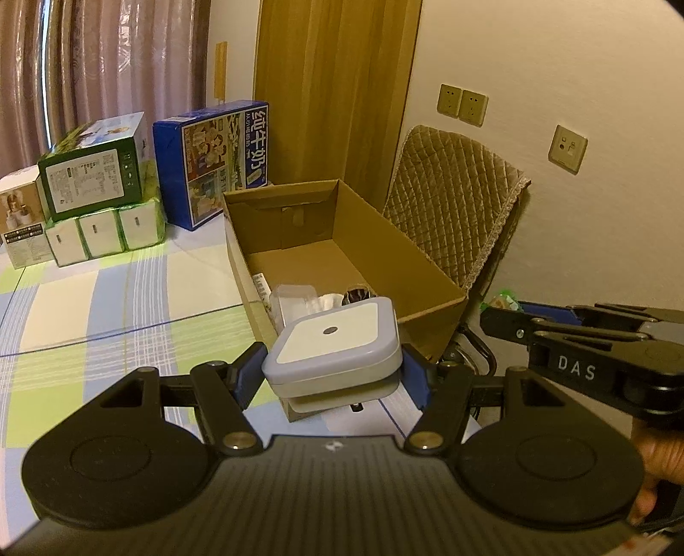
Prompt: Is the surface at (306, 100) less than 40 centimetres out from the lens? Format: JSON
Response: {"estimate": false}

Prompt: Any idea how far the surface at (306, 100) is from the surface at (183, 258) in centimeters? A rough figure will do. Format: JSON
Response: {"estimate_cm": 54}

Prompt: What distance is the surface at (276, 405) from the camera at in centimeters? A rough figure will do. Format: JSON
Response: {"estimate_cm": 35}

